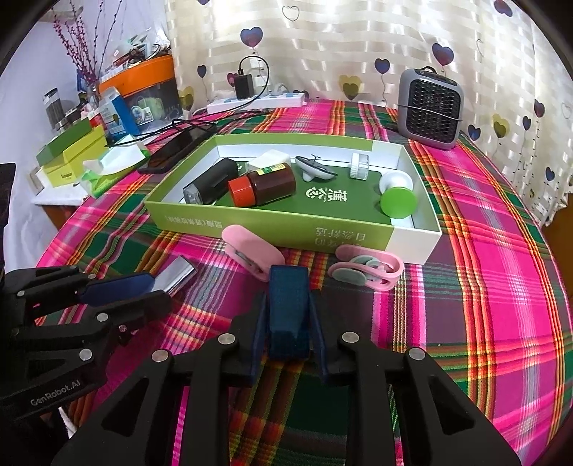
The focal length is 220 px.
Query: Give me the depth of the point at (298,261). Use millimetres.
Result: 158 millimeters
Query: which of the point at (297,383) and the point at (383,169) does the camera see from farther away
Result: the point at (383,169)
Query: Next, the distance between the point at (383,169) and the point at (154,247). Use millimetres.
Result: 259 millimeters
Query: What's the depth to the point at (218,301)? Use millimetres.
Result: 140 millimeters
